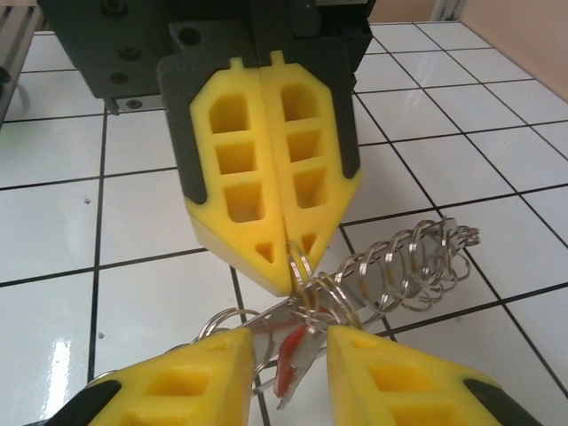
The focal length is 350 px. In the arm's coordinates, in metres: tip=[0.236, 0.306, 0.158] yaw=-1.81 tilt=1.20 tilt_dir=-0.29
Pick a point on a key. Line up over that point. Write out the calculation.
Key: pixel (289, 362)
Going straight down, the gripper lands at: (281, 378)
Error right in the image ≈ 0.002 m
Error up in the image ≈ 0.004 m
Image right, in the arm's axes = (cos(yaw), sin(yaw)) = (cos(-1.81), sin(-1.81)) = (-0.237, -0.972)
Image up, in the arm's axes = (-sin(yaw), cos(yaw)) = (0.972, -0.237)
Move = error right · image right + error up · image up = 0.002 · (-0.237, -0.972) + 0.004 · (0.972, -0.237) = (0.003, -0.003) m
New position = tip + move = (0.236, 0.306) + (0.003, -0.003) = (0.239, 0.303) m
Length of the move = √(0.003² + (-0.003)²) = 0.004 m
Lined up to begin with (within 0.02 m)? 0.004 < 0.02, so yes
